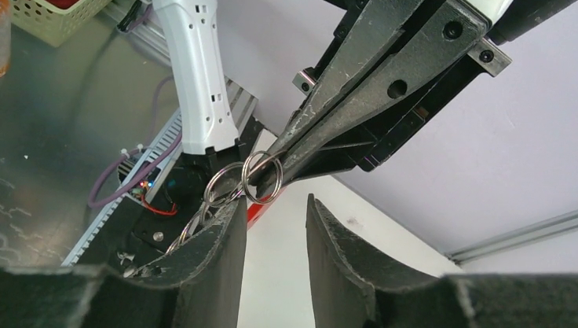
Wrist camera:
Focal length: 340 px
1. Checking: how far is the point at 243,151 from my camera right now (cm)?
around 47.3 cm
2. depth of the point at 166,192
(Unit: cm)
around 50.8 cm
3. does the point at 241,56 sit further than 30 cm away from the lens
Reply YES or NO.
YES
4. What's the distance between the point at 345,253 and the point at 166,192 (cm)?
around 46.9 cm
